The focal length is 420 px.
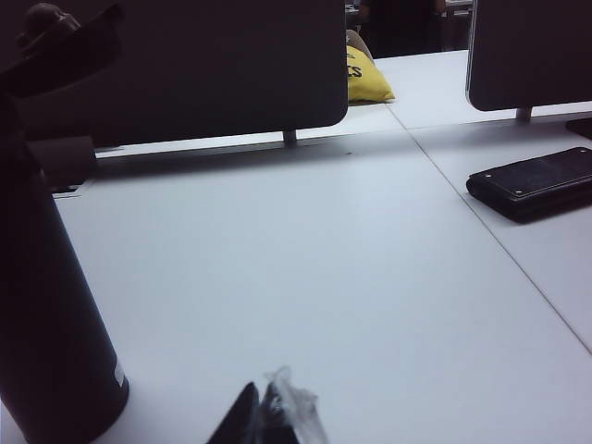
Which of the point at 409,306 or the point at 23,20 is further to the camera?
the point at 23,20

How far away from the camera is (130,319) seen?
0.36 metres

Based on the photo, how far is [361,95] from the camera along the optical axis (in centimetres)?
88.9

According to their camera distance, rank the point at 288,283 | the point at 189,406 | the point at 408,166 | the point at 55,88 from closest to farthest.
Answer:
1. the point at 55,88
2. the point at 189,406
3. the point at 288,283
4. the point at 408,166

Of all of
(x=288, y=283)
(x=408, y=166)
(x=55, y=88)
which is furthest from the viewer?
(x=408, y=166)

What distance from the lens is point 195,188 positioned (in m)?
0.59

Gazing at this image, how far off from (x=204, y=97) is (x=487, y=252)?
48.9 centimetres

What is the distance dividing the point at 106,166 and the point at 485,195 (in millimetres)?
579

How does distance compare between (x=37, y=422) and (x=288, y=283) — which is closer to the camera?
(x=37, y=422)

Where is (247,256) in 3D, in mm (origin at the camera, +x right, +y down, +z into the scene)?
(-55, 37, 427)

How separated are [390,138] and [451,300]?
0.41m

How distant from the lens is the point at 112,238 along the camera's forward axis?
1.592 ft

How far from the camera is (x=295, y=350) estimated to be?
0.31m

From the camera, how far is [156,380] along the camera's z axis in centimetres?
29.8

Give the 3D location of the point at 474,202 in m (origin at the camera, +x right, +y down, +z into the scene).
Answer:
(0.200, -0.021, 0.486)

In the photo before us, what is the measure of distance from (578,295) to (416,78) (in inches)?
33.48

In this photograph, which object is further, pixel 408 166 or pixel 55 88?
pixel 408 166

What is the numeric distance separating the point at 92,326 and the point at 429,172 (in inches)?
17.96

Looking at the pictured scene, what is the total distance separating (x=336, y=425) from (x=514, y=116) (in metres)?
0.68

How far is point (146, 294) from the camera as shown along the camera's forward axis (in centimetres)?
38.7

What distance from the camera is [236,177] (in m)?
0.61

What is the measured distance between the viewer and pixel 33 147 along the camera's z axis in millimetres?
675

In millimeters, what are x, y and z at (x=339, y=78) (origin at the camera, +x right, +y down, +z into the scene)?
(62, -228, 674)
